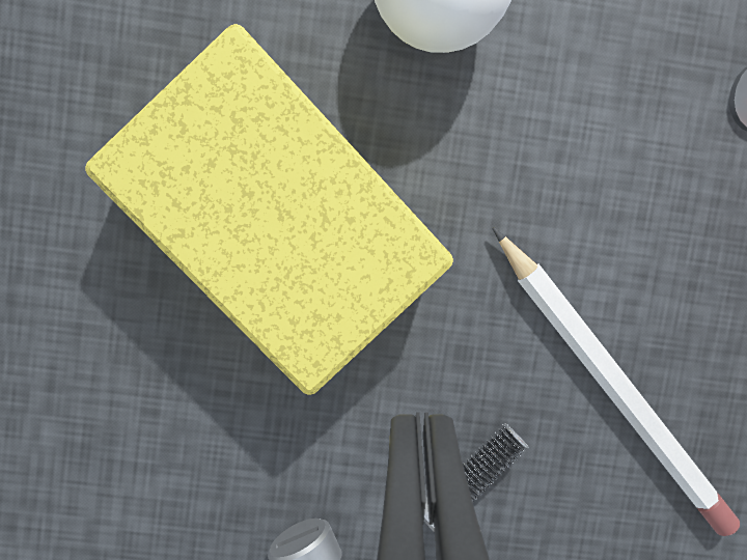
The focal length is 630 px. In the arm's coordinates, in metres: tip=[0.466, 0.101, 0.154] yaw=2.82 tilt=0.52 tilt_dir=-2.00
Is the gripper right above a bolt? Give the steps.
Bolt: pixel (489, 463)
Spot straight below the gripper: (385, 338)
Offset right in the picture ≈ 0.034 m
Offset up in the picture ≈ -0.040 m
Picture right, in the arm's axes = (cos(yaw), sin(yaw)) = (cos(2.82), sin(2.82)) = (-0.949, 0.316)
Picture up, in the arm's axes = (-sin(yaw), cos(yaw)) = (-0.316, -0.949)
Move = offset right · picture right + offset up · picture up = 0.034 · (-0.949, 0.316) + (-0.040) · (-0.316, -0.949) = (-0.020, 0.049) m
New position = tip + move = (0.466, 0.101) + (-0.020, 0.049) = (0.446, 0.150) m
Length of the move = √((-0.020)² + 0.049²) = 0.053 m
Lined up (within 0.02 m)? 0.053 ≥ 0.02, so no
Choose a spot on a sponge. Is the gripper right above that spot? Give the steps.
Sponge: pixel (270, 211)
Spot straight below the gripper: (385, 338)
Offset right in the picture ≈ -0.036 m
Offset up in the picture ≈ 0.044 m
Picture right, in the arm's axes = (cos(yaw), sin(yaw)) = (cos(2.82), sin(2.82)) = (-0.949, 0.316)
Picture up, in the arm's axes = (-sin(yaw), cos(yaw)) = (-0.316, -0.949)
Move = offset right · picture right + offset up · picture up = -0.036 · (-0.949, 0.316) + 0.044 · (-0.316, -0.949) = (0.020, -0.053) m
New position = tip + move = (0.466, 0.101) + (0.020, -0.053) = (0.486, 0.048) m
Length of the move = √(0.020² + (-0.053)²) = 0.057 m
Lined up (within 0.02 m)? 0.057 ≥ 0.02, so no
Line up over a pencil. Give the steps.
Pencil: pixel (619, 389)
Spot straight below the gripper: (385, 338)
Offset right in the picture ≈ 0.081 m
Offset up in the picture ≈ -0.016 m
Picture right, in the arm's axes = (cos(yaw), sin(yaw)) = (cos(2.82), sin(2.82)) = (-0.949, 0.316)
Picture up, in the arm's axes = (-sin(yaw), cos(yaw)) = (-0.316, -0.949)
Move = offset right · picture right + offset up · picture up = 0.081 · (-0.949, 0.316) + (-0.016) · (-0.316, -0.949) = (-0.072, 0.041) m
New position = tip + move = (0.466, 0.101) + (-0.072, 0.041) = (0.394, 0.142) m
Length of the move = √((-0.072)² + 0.041²) = 0.083 m
Lined up to begin with (within 0.02 m)? 0.083 ≥ 0.02, so no
